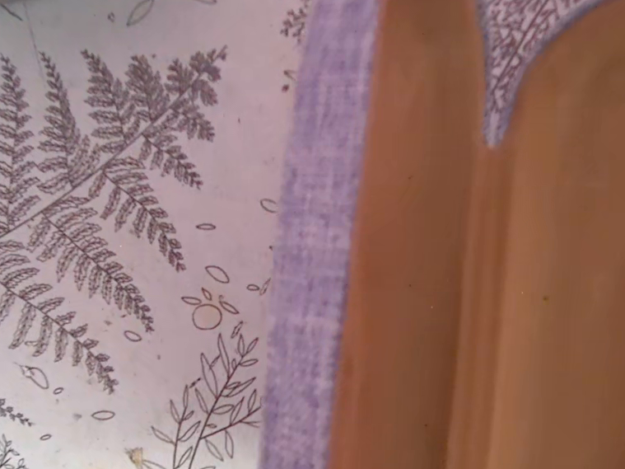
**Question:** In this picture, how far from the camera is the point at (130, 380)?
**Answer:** The depth is 5.7 inches.

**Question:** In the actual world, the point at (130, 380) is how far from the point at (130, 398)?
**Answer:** I get 0.2 inches.

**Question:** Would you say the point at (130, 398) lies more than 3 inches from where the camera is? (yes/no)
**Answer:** Yes.

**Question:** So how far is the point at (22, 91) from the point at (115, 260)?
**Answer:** Approximately 2.0 inches.

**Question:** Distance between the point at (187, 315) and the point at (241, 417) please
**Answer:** About 1.1 inches apart.

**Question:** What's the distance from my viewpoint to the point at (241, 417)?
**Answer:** About 5.5 inches from the camera.

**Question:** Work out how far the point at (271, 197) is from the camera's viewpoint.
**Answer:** Roughly 5.6 inches.

